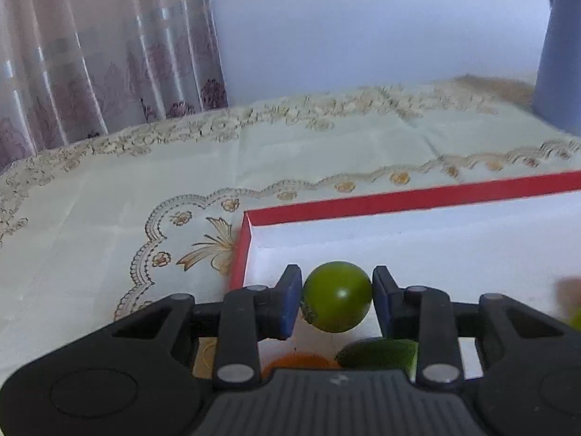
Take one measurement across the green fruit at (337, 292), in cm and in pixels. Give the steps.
Actual span ≈ 3.1 cm
Edges: (332, 332), (341, 261)
Apparent span = √((341 - 332)² + (332 - 261)²) = 72 px
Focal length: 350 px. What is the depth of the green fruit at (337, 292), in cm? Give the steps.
Depth = focal length × actual span / apparent span = 350 × 3.1 / 72 = 15.1 cm
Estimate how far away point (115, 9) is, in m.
0.663
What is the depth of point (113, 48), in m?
0.682
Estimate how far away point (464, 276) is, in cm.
21.3
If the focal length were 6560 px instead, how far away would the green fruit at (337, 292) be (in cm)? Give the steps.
Depth = focal length × actual span / apparent span = 6560 × 3.1 / 72 = 282.4 cm
